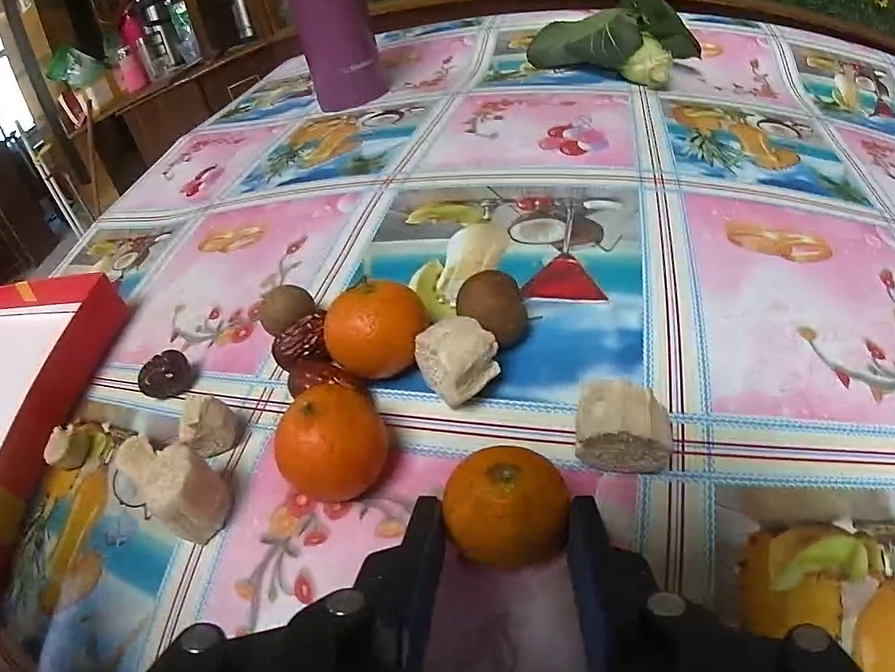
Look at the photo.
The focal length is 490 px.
If the big orange located at <505, 502> stays put, which way does the tall purple flask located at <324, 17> go to reach it, right or left? Answer: right
Which way, closer to the camera or farther from it, must the tall purple flask be carried to arrive at the big orange located at <505, 502>? Answer: closer
Is the big orange located at <505, 502> narrow enough to fit between fingers that open to 3 in? Answer: Yes
